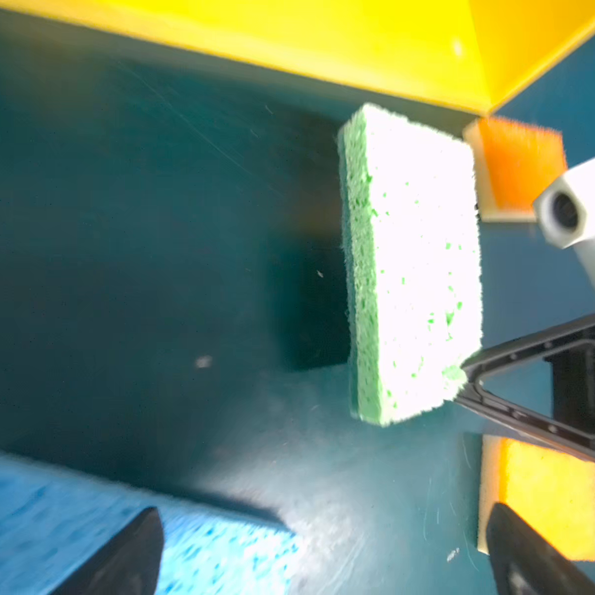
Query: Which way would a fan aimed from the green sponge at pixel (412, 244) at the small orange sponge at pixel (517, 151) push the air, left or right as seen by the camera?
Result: Right
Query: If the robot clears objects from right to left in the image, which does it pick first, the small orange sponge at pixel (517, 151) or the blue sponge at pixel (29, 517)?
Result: The small orange sponge
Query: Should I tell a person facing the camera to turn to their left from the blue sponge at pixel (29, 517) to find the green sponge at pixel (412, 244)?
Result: Yes
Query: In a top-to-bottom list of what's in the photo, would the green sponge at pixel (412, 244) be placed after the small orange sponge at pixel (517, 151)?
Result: Yes
